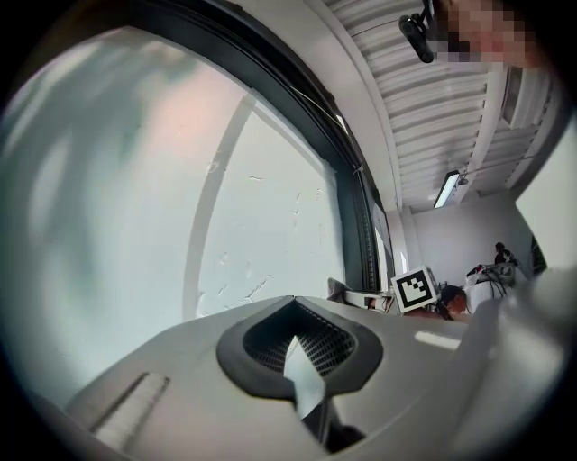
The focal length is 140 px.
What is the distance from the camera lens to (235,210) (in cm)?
16.5

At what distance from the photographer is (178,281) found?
10.2cm

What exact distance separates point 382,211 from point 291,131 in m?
2.63

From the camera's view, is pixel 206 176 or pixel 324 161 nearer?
pixel 206 176

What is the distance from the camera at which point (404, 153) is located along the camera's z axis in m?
1.42

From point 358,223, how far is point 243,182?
36.8 centimetres

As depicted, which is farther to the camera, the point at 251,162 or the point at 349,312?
the point at 251,162

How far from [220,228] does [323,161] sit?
1.408ft

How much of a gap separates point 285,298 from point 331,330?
0.140 ft

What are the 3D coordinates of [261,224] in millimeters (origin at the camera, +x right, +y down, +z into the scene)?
(-41, -7, 194)

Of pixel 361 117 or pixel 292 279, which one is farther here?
pixel 361 117

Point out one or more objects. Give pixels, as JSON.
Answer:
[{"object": "glass", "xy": [252, 225]}]

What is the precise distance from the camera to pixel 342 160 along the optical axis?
16.74 inches

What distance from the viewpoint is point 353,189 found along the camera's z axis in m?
0.45

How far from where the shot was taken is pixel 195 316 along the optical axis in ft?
0.34

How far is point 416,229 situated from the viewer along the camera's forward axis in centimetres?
253.5

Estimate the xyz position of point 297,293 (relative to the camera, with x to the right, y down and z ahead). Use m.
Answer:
(0.012, 0.111, 0.220)

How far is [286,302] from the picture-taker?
0.09m
